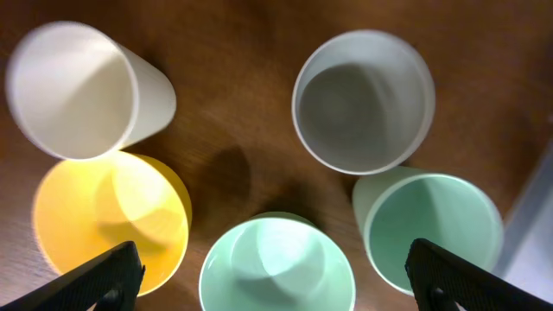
The forward distance from the fingertips along the gripper's axis to the yellow bowl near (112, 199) is six inches.
In the photo, the yellow bowl is found to the left of the gripper.
